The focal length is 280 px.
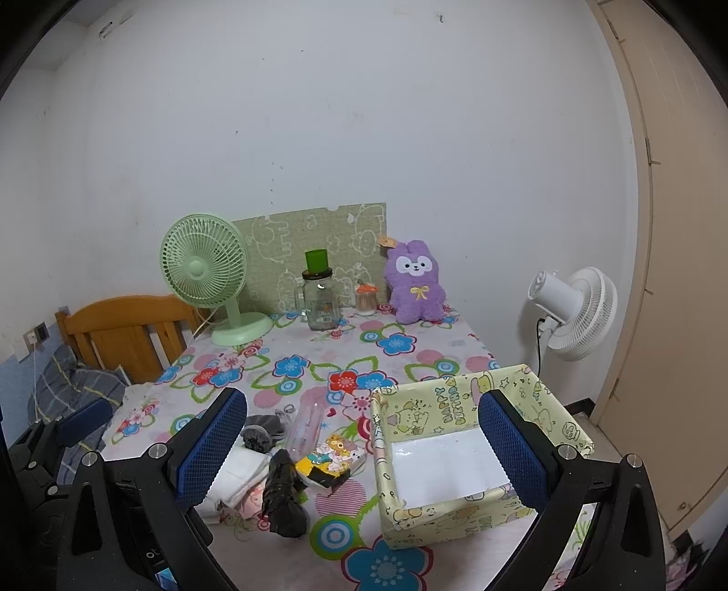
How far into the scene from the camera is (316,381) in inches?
18.88

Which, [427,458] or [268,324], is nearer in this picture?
[427,458]

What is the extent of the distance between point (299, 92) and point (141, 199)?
58.5cm

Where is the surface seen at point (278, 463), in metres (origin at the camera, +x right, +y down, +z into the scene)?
(-0.091, 0.164, 0.263)

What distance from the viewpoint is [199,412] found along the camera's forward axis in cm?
40.4

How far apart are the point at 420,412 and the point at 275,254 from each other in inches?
23.46

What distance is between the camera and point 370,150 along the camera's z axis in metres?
0.642

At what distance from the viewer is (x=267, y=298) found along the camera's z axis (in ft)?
2.563

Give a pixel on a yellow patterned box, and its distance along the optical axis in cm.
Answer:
[460,455], 28.9 cm

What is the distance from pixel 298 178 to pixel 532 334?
35.68 inches

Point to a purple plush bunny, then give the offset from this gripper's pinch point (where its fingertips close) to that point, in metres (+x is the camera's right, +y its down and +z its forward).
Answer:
[414,284], offset (0.123, -0.100, 0.522)

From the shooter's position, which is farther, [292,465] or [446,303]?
[446,303]

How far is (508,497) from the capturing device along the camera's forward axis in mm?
162

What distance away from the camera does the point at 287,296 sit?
783 millimetres

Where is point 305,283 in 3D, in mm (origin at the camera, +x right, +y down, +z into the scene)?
(-129, -66, 639)

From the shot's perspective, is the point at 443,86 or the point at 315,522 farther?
the point at 443,86

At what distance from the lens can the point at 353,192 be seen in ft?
2.246

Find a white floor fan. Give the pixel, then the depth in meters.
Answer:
(573,312), 0.614 meters

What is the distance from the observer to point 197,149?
599 mm

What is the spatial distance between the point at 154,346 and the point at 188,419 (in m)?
0.632
